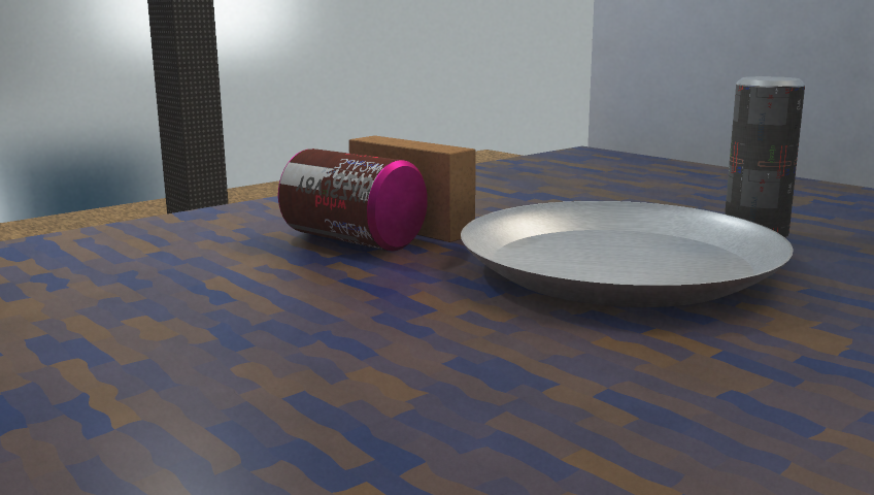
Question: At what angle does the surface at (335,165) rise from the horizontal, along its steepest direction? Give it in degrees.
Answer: 32

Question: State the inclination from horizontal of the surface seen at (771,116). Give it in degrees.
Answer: 90

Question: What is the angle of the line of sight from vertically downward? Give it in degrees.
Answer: 74

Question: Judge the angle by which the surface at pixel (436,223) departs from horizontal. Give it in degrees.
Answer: 90

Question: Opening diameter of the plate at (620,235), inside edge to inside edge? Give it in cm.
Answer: 23.8

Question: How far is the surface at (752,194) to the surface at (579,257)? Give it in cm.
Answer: 16.4

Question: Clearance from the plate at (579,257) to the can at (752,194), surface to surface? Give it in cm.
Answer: 1.6

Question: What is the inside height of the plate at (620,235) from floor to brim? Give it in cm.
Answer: 2.0

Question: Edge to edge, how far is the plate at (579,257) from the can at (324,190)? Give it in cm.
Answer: 4.5

